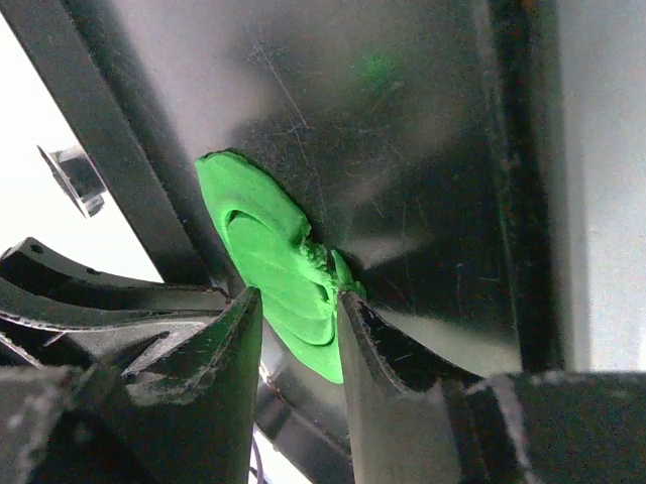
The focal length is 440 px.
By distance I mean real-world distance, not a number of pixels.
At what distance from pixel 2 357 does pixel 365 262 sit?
0.613 ft

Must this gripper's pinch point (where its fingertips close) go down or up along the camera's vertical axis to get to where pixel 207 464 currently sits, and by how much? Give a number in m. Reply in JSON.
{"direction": "down", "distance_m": 0.022}

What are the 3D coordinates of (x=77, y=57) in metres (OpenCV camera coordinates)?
(-0.122, -0.091, 0.208)

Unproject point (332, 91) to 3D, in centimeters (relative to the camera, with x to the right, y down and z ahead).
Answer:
(0.2, -3.5, 10.0)

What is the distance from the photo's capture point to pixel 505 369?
0.359ft

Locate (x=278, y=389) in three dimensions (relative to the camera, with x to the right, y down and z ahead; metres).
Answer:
(-0.034, 0.110, 0.321)

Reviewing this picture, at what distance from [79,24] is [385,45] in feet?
0.610

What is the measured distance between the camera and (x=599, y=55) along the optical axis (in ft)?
0.193

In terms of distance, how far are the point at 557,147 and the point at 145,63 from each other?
6.14 inches

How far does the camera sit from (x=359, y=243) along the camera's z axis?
12.7 cm

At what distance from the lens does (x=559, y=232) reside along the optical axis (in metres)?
0.077

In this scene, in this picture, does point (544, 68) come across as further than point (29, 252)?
No

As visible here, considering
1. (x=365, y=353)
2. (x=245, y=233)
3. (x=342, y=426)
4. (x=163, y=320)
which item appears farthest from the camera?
(x=342, y=426)

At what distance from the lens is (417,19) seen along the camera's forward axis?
0.245 ft

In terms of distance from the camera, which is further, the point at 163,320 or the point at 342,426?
the point at 342,426

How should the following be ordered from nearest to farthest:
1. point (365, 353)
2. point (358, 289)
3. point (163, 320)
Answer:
point (365, 353)
point (358, 289)
point (163, 320)

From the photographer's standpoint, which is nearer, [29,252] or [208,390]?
[208,390]

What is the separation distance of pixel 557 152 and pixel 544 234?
0.053 ft

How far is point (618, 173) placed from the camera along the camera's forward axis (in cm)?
6.5

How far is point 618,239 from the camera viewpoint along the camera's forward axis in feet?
0.232

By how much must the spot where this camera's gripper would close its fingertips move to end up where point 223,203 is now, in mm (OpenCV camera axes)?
(-32, -34, 24)

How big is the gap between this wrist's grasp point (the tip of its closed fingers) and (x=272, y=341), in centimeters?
11.9

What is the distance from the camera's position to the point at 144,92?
0.187 m

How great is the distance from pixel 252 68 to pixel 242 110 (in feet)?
0.060

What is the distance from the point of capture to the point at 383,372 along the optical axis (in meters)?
0.080

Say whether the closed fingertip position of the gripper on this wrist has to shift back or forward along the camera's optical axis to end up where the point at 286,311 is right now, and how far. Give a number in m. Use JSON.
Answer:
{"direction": "forward", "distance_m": 0.039}

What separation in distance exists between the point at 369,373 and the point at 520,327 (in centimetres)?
3.6
